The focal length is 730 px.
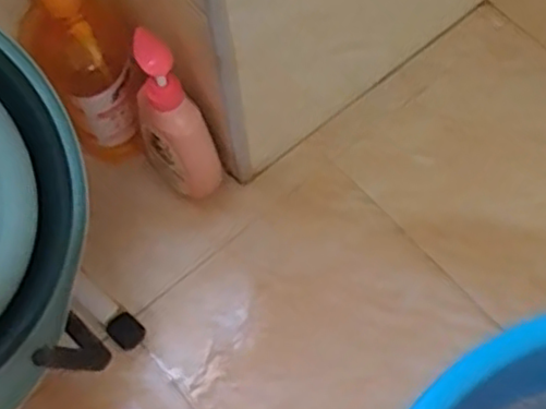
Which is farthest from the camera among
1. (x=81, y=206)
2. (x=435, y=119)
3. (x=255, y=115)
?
(x=435, y=119)

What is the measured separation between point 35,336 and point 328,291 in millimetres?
319

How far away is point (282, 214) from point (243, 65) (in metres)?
0.214

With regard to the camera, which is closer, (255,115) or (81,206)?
(81,206)

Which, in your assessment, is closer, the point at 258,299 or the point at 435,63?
the point at 258,299

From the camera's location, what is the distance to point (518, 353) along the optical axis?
0.589 m

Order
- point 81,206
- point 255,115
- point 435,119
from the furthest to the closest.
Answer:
point 435,119
point 255,115
point 81,206

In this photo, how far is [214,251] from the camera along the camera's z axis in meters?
0.831

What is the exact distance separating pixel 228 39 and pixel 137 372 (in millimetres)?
359

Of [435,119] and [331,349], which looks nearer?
[331,349]

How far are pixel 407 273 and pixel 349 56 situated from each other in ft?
0.811

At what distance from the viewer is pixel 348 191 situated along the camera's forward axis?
0.842 metres

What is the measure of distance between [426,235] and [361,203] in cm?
8.2

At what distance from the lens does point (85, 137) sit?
80.5 cm

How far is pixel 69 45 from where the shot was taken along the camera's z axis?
721mm

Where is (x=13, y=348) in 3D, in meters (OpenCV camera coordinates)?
(-0.212, 0.118, 0.611)

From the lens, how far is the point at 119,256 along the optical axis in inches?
32.18

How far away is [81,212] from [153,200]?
0.178 meters

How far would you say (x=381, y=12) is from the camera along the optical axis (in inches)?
30.70

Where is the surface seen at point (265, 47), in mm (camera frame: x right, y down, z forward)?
(-7, -148, 689)

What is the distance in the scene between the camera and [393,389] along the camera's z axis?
74.4 centimetres

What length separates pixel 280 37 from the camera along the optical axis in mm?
694

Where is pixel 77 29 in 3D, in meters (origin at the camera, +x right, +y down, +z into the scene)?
(-0.188, -0.168, 0.713)
